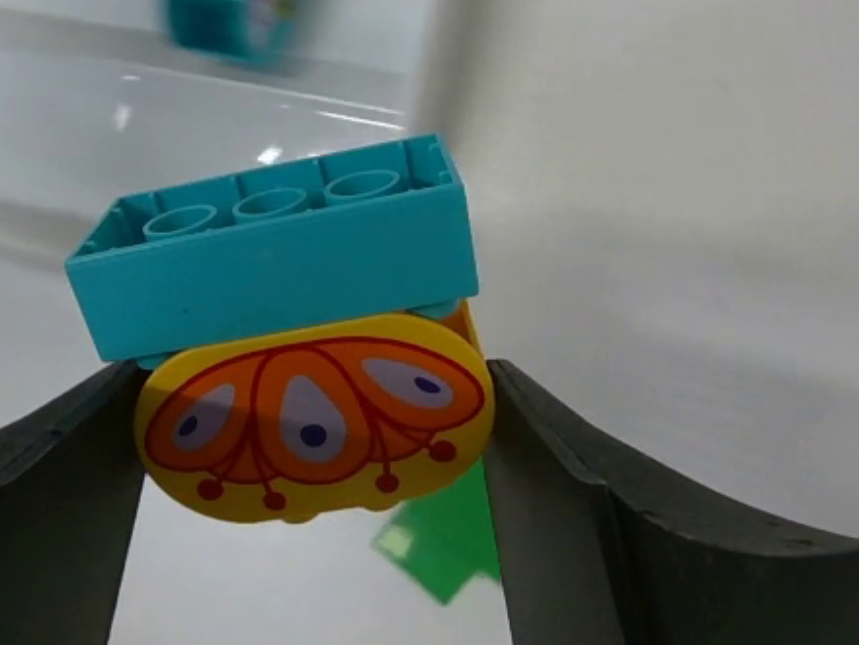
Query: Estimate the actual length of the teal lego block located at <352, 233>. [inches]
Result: 2.5 inches.
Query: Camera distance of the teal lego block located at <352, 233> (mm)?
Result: Approximately 116 millimeters.
